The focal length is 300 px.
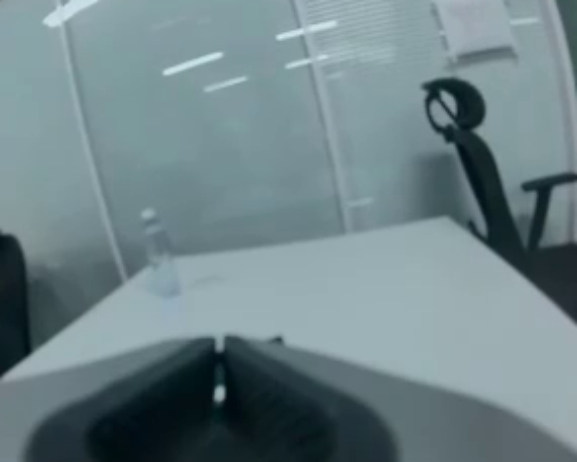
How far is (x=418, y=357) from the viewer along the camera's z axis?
43.3cm

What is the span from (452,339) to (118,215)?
137.6cm

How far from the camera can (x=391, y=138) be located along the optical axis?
3.752 feet

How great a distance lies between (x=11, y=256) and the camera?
1.915 feet

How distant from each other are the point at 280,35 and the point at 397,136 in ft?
1.960

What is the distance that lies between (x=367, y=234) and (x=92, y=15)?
4.974 feet

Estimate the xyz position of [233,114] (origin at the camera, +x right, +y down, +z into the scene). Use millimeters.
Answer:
(-207, -464, 1139)

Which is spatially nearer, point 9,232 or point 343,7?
point 343,7

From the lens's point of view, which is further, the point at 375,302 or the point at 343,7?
the point at 343,7

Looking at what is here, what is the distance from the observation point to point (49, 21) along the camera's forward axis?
100.9cm

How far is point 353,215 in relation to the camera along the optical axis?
4.066 feet

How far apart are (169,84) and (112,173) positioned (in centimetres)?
50.2

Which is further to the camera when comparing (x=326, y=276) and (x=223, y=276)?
(x=223, y=276)

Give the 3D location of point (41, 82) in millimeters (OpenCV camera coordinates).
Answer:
(-1239, -752, 1106)

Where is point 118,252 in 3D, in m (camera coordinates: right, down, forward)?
(-0.827, 0.122, 1.346)

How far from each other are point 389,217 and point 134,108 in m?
1.179

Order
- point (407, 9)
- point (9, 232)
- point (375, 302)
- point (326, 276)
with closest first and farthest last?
point (375, 302), point (326, 276), point (407, 9), point (9, 232)

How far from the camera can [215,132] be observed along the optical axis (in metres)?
1.165

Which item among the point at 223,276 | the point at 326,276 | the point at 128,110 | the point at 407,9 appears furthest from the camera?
the point at 128,110

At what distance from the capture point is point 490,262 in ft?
2.025

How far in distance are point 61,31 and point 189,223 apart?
117.7 cm

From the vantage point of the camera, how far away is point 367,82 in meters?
1.084

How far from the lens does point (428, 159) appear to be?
3.804 ft
